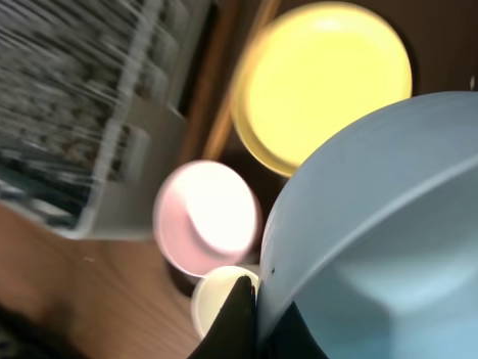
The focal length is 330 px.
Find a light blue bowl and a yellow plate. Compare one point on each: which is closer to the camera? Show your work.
Light blue bowl: at (366, 261), depth ≈ 13.8 cm
Yellow plate: at (323, 71), depth ≈ 36.1 cm
Comparison: 13.8 < 36.1
Closer: light blue bowl
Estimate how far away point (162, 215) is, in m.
0.369
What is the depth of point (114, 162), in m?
0.349
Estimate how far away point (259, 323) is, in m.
0.071
